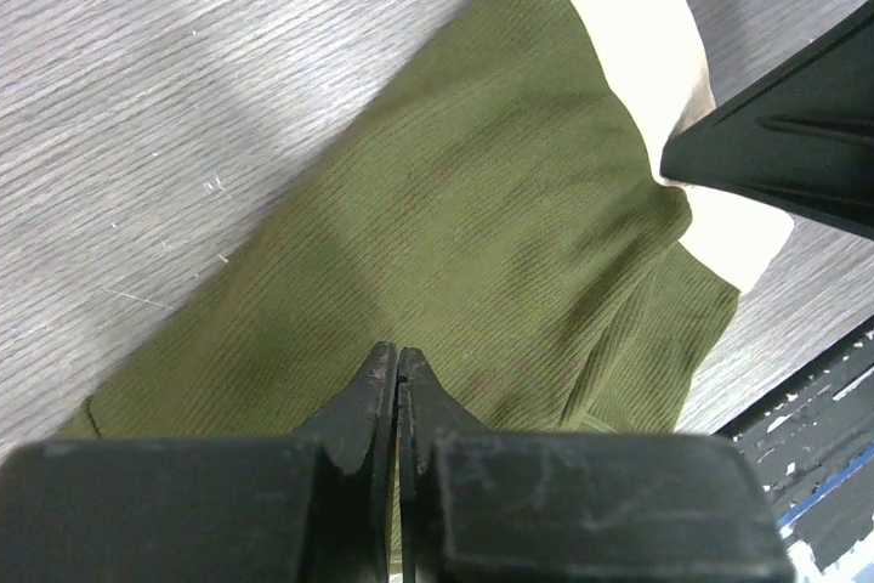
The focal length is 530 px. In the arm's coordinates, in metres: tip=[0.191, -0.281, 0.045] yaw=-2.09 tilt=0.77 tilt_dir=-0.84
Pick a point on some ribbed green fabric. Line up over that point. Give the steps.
Ribbed green fabric: at (474, 231)
Spot straight below the gripper: (376, 340)
Gap right in the image ≈ 0.033 m
Gap up in the image ≈ 0.035 m
Image right, in the arm's axes = (cos(yaw), sin(yaw)) = (cos(-2.09), sin(-2.09)) = (-0.496, -0.868)
Image up, in the arm's axes = (-sin(yaw), cos(yaw)) = (0.868, -0.496)
Move = gap right × image right + gap up × image up = 0.033 × (-0.496, -0.868) + 0.035 × (0.868, -0.496) = (0.014, -0.046) m
New position = tip + move = (0.191, -0.281) + (0.014, -0.046) = (0.205, -0.327) m
Length of the move = √(0.014² + (-0.046)²) = 0.048 m
Lined up before moving (within 0.02 m)? 0.048 ≥ 0.02, so no
